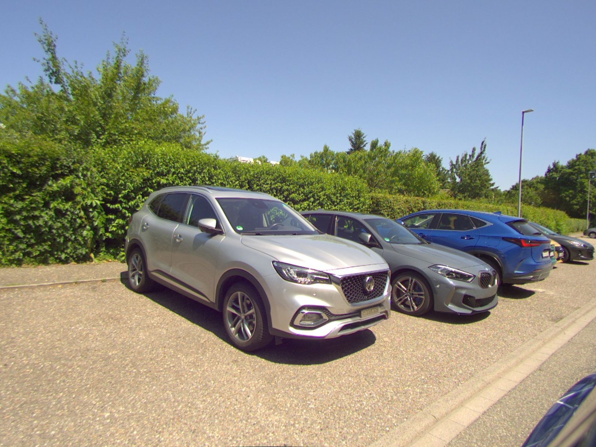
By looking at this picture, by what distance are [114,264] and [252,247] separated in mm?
4764

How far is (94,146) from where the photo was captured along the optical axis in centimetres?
840

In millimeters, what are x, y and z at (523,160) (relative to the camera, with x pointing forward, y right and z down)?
(25648, 14947, -4040)

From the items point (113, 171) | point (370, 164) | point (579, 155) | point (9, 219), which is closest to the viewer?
point (9, 219)

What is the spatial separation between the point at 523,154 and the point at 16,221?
92.3 feet

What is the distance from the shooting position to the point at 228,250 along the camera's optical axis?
3.99 metres

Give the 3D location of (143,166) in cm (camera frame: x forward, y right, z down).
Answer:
(800, -343, -122)

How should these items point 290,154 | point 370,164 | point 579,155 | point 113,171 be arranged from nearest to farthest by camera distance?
point 113,171, point 370,164, point 290,154, point 579,155

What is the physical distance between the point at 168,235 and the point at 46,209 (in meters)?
3.44

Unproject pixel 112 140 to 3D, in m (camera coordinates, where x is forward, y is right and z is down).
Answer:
(8.89, -4.62, -1.98)

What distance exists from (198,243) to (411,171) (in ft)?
46.0

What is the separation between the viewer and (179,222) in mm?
4912

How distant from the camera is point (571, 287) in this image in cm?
924

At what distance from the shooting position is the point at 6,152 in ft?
20.6

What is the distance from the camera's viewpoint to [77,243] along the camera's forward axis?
7.14m

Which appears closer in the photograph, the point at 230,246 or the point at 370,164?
the point at 230,246

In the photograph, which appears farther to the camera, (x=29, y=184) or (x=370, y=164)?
(x=370, y=164)

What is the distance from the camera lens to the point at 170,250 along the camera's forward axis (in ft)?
16.0

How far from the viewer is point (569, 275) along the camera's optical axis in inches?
438

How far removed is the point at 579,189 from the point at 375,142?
73.1 m

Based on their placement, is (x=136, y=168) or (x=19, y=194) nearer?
(x=19, y=194)

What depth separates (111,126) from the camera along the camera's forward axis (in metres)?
8.54

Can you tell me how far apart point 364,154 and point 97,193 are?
14.2 metres
